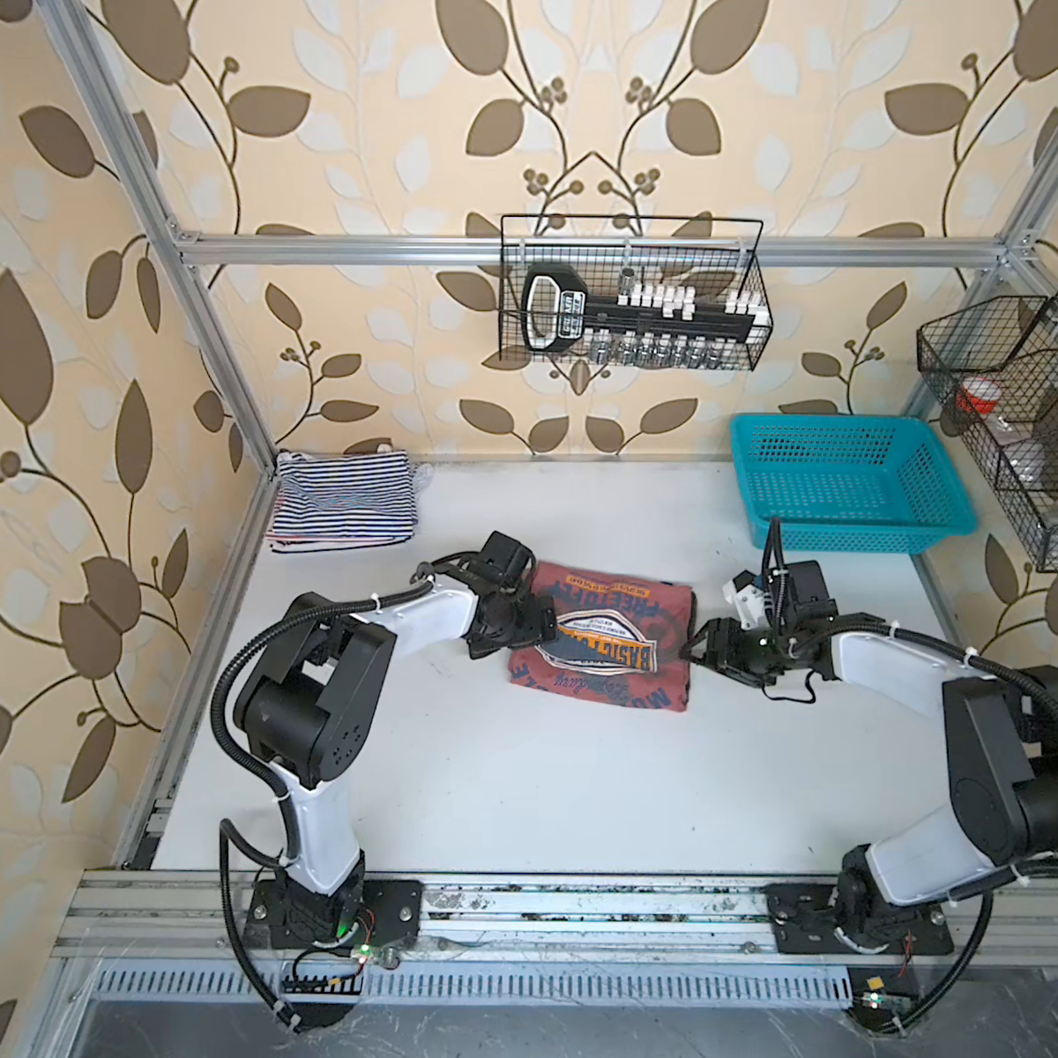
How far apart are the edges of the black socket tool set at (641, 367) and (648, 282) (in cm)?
11.7
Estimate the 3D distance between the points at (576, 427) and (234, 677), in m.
0.854
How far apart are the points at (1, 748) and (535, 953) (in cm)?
60.9
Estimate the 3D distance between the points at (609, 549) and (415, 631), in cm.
53.7
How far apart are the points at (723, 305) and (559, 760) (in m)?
0.654
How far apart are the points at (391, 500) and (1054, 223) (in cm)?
104.5
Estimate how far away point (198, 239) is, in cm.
92.8
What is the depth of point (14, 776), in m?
0.686
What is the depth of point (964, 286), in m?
0.997
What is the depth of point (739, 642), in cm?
84.0
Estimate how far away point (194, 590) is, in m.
1.029
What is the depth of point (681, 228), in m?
0.920
